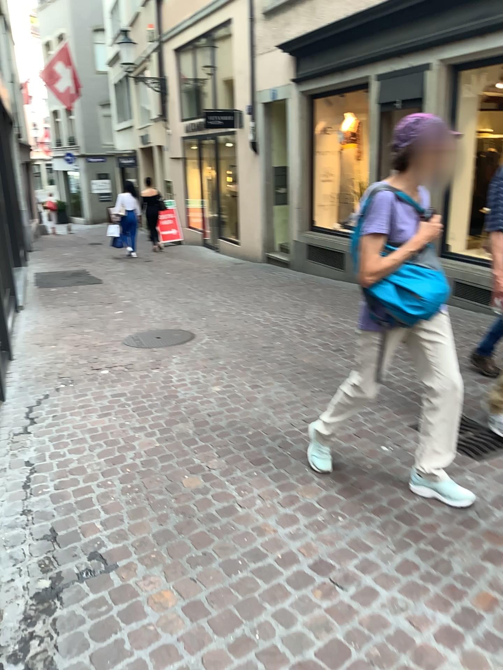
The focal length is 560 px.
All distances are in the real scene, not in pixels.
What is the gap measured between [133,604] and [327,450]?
1.28 m

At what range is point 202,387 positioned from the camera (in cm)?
402

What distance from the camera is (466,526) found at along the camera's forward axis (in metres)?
2.32

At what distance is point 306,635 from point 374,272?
1.35m

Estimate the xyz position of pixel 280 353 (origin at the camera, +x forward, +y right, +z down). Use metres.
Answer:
(4.72, 0.25, 0.22)

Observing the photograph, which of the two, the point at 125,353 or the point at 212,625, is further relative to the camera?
the point at 125,353

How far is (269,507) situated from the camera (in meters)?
2.51

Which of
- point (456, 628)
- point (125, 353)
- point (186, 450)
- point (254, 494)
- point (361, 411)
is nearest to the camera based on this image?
point (456, 628)

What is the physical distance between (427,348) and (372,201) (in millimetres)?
686

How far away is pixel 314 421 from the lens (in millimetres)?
2996

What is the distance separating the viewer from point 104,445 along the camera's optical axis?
3.17 meters

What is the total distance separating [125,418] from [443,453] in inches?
76.1

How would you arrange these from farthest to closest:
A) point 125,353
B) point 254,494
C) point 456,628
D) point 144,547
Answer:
point 125,353
point 254,494
point 144,547
point 456,628

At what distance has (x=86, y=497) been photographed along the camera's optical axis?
2.63 metres

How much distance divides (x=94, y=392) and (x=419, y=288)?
2556 millimetres

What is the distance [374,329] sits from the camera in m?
2.39

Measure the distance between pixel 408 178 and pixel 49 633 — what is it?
2.09m

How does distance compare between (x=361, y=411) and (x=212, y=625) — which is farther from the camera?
(x=361, y=411)

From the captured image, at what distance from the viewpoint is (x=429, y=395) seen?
97.6 inches

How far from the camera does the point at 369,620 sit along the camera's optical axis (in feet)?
6.05

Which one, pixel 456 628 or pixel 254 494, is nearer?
pixel 456 628

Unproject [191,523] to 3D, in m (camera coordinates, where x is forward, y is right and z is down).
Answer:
(2.42, -0.26, 0.85)

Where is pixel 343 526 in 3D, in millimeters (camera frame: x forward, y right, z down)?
(2355, 392, 838)
